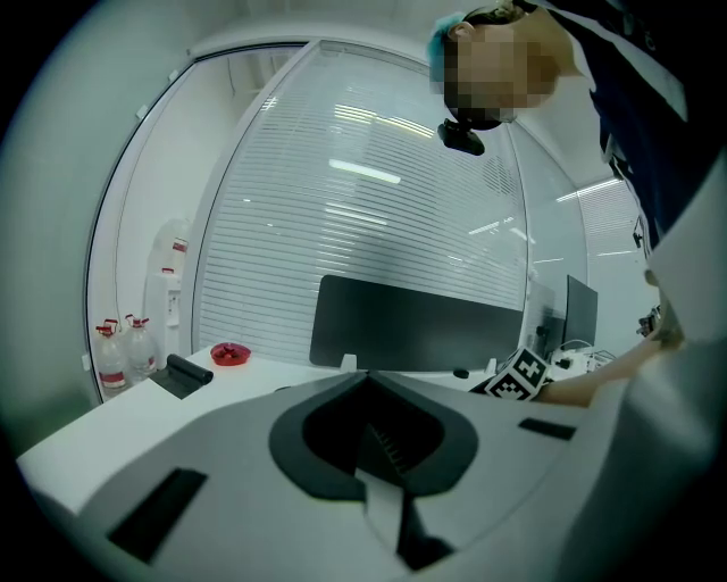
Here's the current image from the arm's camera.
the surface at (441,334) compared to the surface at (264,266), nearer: the surface at (264,266)
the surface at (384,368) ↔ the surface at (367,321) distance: 14.7 cm
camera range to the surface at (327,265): 45.8 cm
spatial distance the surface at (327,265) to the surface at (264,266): 17.6 cm
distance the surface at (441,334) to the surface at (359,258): 33.4 cm
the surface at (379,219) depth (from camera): 48.5 cm
